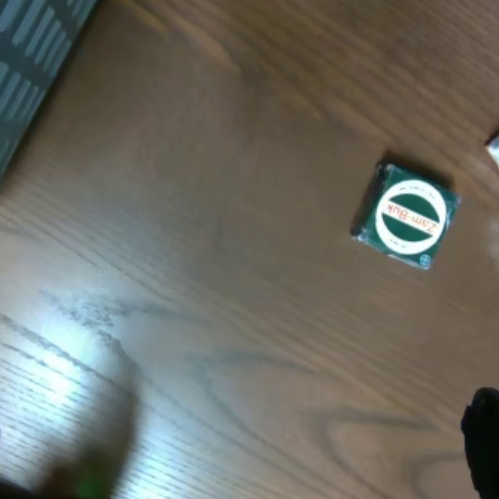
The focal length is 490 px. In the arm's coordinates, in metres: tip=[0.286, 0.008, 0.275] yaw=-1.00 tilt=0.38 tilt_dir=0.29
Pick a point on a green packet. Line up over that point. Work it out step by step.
Green packet: pixel (407, 215)
Spot straight below the gripper: (185, 256)
Offset right in the image ≈ 0.165 m
Offset up in the image ≈ 0.034 m
Image right, in the arm's axes = (cos(yaw), sin(yaw)) = (cos(-1.00), sin(-1.00)) = (0.540, -0.841)
Image up, in the arm's axes = (-sin(yaw), cos(yaw)) = (0.841, 0.540)
Move = offset right · image right + offset up · image up = 0.165 · (0.540, -0.841) + 0.034 · (0.841, 0.540) = (0.118, -0.120) m
New position = tip + move = (0.286, 0.008) + (0.118, -0.120) = (0.404, -0.112) m
Length of the move = √(0.118² + (-0.120)²) = 0.168 m
Lined up already (within 0.02 m)? 0.168 ≥ 0.02, so no
